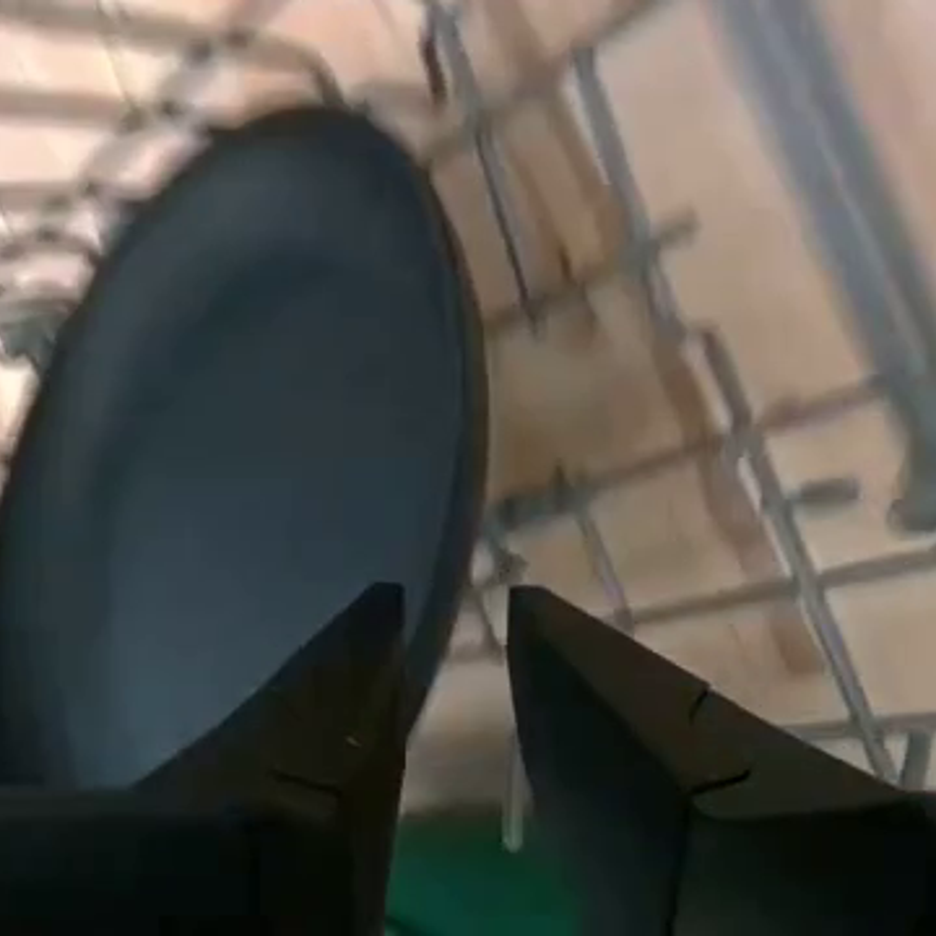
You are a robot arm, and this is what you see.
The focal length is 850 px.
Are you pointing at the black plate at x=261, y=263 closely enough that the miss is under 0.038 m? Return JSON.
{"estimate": false}
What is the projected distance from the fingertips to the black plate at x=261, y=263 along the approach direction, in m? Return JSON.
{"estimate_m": 0.097}
